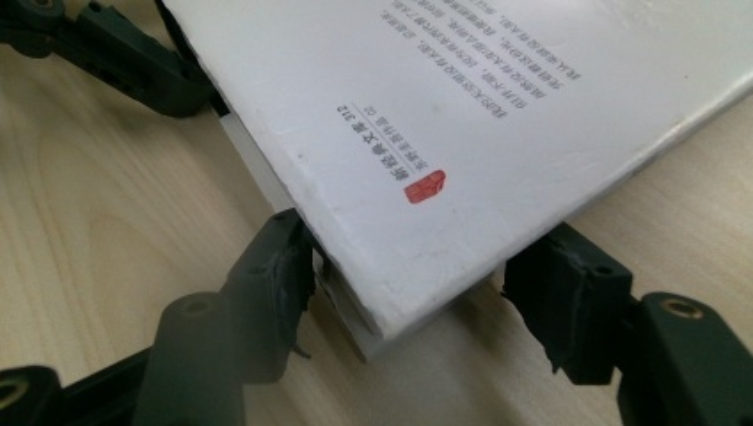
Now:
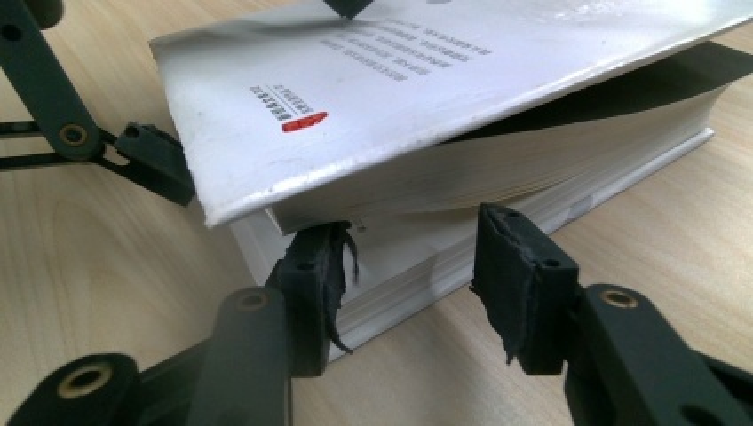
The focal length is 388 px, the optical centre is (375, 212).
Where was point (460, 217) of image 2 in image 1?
hidden
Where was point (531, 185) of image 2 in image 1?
hidden
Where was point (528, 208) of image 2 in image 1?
hidden
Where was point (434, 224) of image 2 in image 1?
hidden
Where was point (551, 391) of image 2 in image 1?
hidden
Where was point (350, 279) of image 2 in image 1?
hidden
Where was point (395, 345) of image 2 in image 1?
hidden
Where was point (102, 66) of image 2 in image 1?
out of view
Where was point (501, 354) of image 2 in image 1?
hidden
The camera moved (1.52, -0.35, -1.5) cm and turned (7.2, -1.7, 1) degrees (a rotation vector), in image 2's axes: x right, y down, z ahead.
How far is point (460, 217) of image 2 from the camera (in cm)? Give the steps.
Match in image 1: hidden, so can't triangulate
Estimated depth ≈ 10.9 cm
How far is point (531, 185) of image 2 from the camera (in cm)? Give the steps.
Match in image 1: hidden, so can't triangulate
Estimated depth ≈ 11.3 cm
